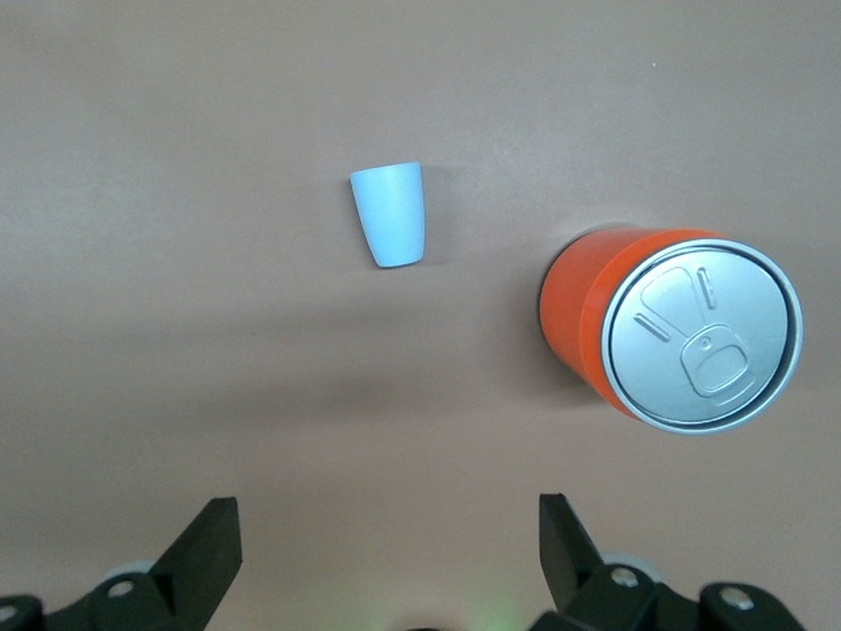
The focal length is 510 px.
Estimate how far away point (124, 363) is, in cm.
64.2
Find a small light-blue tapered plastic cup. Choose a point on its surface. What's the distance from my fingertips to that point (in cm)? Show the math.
Where the fingertips would meet: pixel (390, 502), depth ≈ 16.4 cm
Small light-blue tapered plastic cup: pixel (386, 191), depth ≈ 52.7 cm
Forward = object depth − fingertip depth = 52.7 − 16.4 = 36.3 cm
Right of the fingertips ≈ -2.7 cm
Down from the fingertips ≈ -19.1 cm
Total distance = √(forward² + right² + down²) = √(36.3² + (-2.7)² + (-19.1)²) = 41.1 cm
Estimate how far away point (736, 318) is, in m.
0.410
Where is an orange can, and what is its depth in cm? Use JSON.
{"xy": [678, 322], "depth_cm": 41.1}
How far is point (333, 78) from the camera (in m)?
0.574
